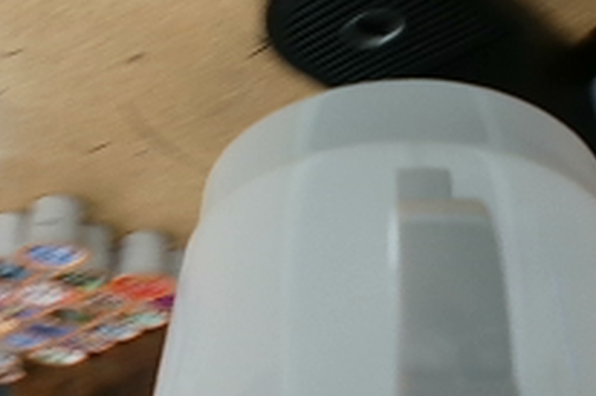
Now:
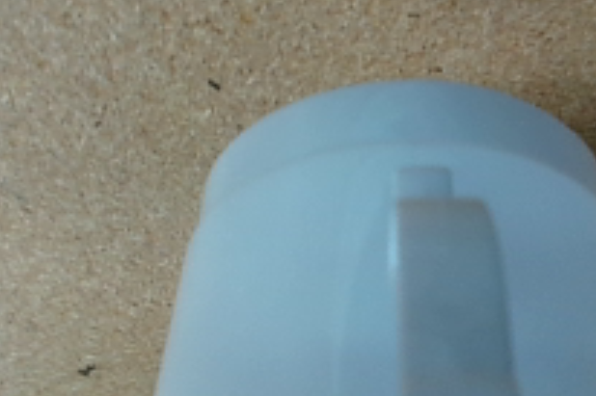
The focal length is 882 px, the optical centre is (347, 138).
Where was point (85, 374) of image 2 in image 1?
[135, 59]
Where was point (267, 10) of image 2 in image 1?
out of view
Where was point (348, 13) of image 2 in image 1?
out of view
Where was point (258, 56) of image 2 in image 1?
out of view
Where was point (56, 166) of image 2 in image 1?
out of view
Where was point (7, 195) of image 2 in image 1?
out of view
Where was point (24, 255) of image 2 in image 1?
out of view
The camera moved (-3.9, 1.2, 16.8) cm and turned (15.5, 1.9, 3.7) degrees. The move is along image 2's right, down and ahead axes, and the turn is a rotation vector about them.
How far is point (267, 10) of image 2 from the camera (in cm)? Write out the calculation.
Match in image 1: out of view, so can't triangulate
Depth by eye ~ 23.9 cm
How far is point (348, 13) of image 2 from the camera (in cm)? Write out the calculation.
Match in image 1: out of view, so can't triangulate
Depth by eye ~ 24.3 cm
